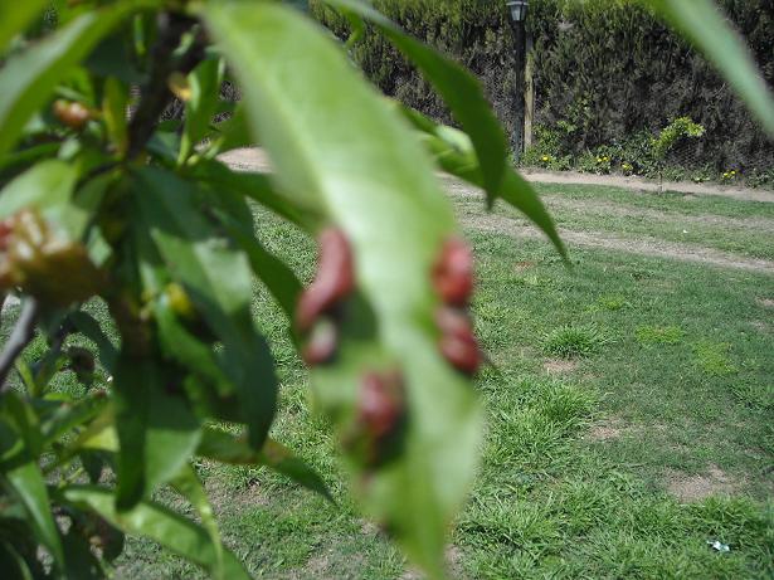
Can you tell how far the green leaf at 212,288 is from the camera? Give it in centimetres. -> 42.1 centimeters
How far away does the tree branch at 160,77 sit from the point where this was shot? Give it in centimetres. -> 43.6 centimeters
